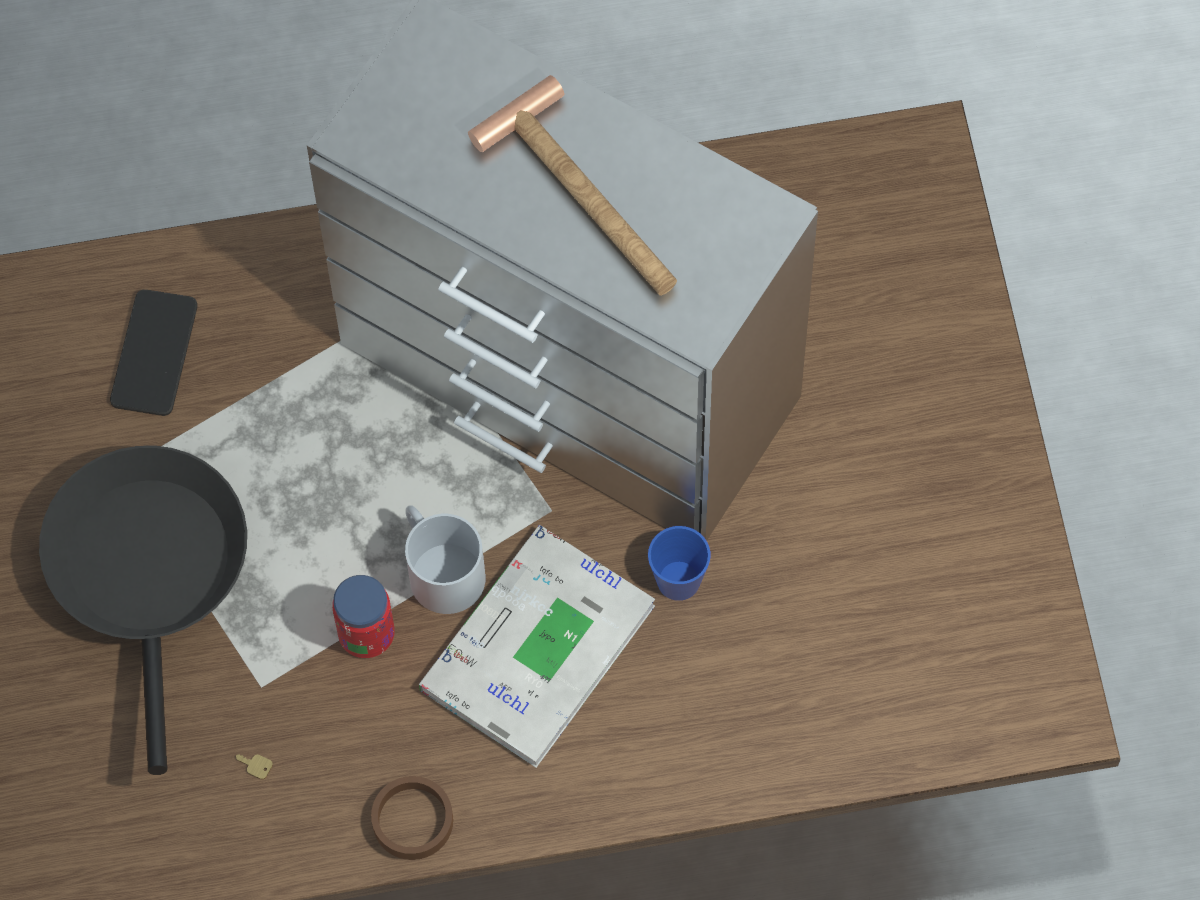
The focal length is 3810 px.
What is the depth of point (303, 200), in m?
5.37
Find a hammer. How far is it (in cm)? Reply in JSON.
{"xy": [569, 175], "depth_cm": 403.5}
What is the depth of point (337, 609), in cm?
427.2
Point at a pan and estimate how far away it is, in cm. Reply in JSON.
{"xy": [144, 555], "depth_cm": 441.4}
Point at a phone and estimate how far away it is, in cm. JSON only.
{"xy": [153, 352], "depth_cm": 451.1}
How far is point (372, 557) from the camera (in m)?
4.41
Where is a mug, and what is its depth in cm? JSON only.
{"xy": [444, 561], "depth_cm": 440.7}
